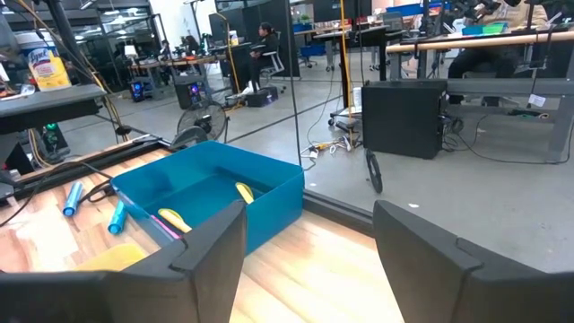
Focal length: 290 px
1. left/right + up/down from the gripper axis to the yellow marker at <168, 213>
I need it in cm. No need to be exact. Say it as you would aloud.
eighteen centimetres to the left, sixteen centimetres down
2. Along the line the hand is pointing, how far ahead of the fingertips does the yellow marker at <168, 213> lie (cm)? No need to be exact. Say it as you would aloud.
twenty-eight centimetres
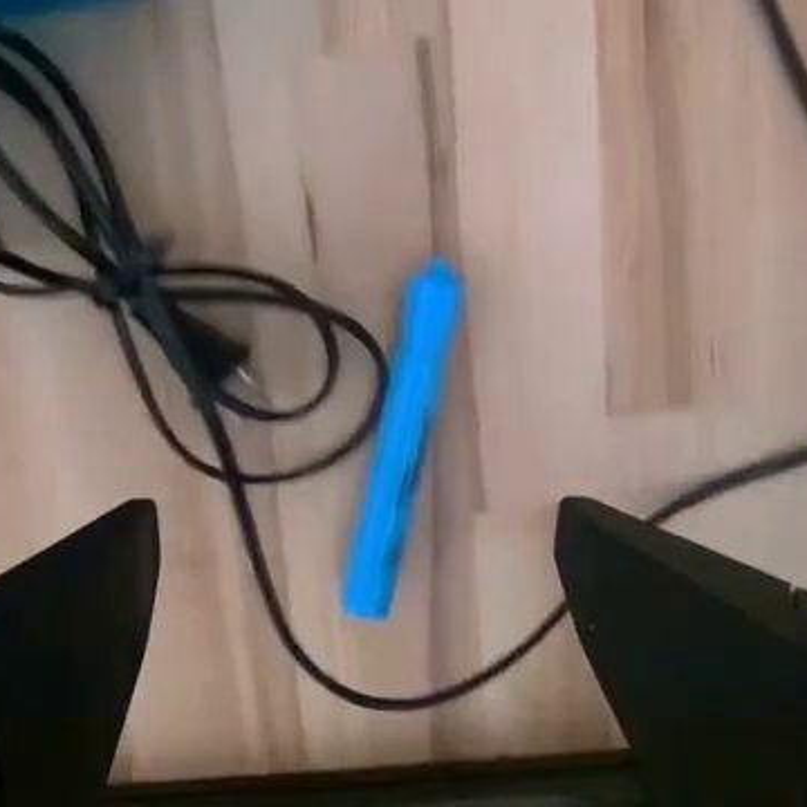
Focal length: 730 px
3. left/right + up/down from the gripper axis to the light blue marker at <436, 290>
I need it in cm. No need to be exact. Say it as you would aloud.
three centimetres to the right, one centimetre up
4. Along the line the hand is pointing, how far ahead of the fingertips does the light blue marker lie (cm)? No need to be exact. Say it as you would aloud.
twelve centimetres
